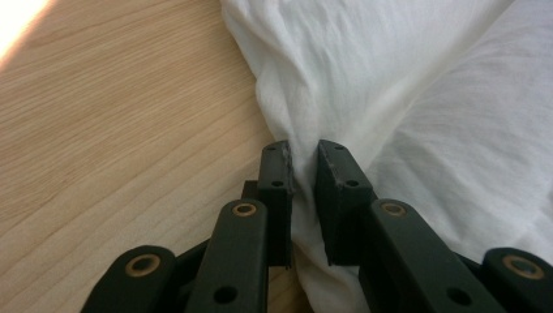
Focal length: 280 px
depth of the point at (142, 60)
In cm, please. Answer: 14.6 centimeters
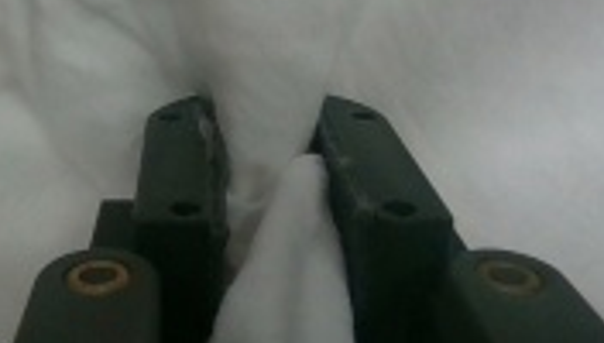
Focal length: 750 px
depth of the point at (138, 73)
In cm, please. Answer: 11.5 centimeters
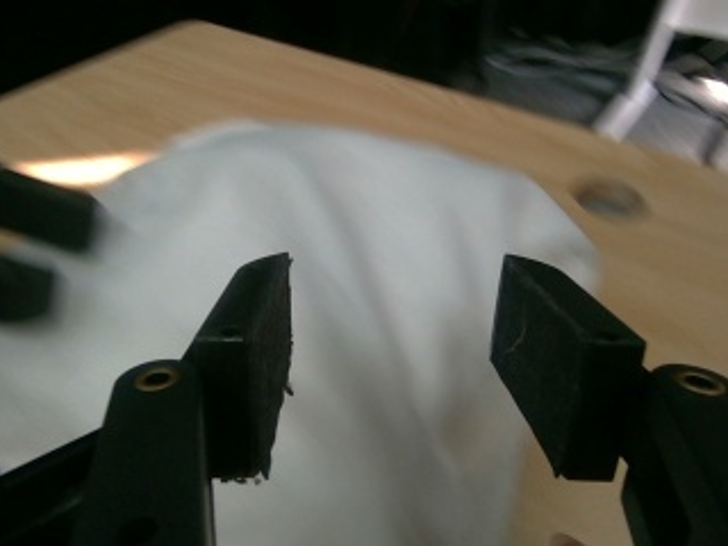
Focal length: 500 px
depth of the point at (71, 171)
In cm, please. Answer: 39.5 centimeters
